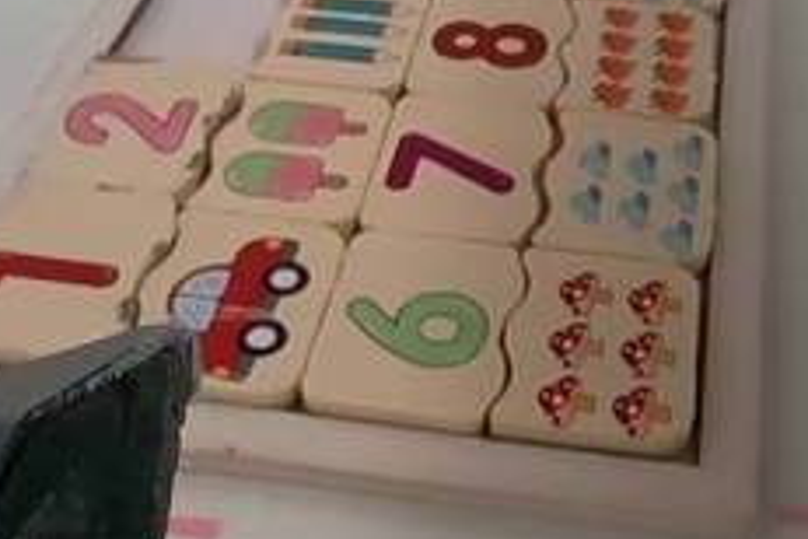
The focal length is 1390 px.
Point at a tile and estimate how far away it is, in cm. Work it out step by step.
Position in the image: (417, 313)
Endpoints: (331, 318), (501, 341)
Span in the image = sqrt((501 - 331)^2 + (341 - 318)^2) = 172 px
Actual span ≈ 2.6 cm
Depth = focal length * actual span / span in the image = 1390 * 2.6 / 172 = 21.0 cm
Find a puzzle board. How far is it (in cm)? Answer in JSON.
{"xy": [410, 127], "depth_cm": 24.1}
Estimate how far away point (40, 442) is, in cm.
7.3
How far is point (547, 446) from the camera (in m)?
0.193
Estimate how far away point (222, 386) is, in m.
0.195
